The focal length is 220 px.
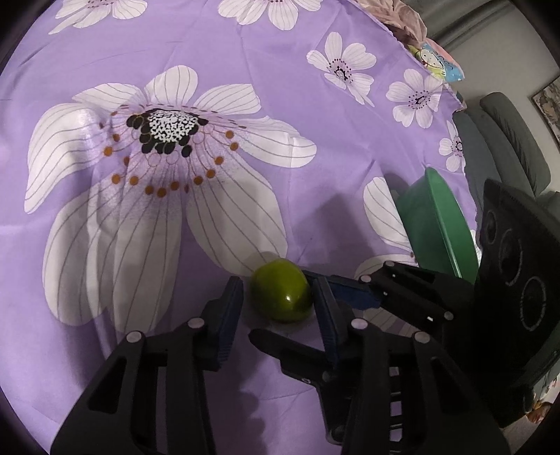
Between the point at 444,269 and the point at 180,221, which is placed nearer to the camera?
the point at 180,221

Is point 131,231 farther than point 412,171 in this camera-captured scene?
No

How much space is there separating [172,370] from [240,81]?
0.875 feet

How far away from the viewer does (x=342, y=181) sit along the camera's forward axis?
0.196m

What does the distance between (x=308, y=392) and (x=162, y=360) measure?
0.107m

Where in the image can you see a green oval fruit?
(281, 295)

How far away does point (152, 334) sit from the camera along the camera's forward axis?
0.089m

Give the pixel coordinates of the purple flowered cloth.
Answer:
(139,52)

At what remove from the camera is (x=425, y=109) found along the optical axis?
20.97 inches

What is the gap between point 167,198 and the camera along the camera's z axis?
117 millimetres

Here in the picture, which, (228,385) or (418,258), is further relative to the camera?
(418,258)

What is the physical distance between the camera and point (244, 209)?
0.488ft

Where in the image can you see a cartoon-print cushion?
[436, 58]

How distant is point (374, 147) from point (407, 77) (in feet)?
1.443

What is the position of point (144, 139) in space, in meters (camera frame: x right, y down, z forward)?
(-0.081, -0.053, 0.101)

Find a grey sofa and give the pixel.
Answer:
(508, 140)

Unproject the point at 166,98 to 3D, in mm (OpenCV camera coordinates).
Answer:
(-99, -113, 142)

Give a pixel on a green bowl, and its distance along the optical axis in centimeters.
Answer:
(436,224), 17.3 centimeters

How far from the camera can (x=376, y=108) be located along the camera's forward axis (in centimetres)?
48.0

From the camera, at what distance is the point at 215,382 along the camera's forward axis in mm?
95

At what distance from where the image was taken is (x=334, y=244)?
7.14 inches

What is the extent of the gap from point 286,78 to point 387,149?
0.233 metres
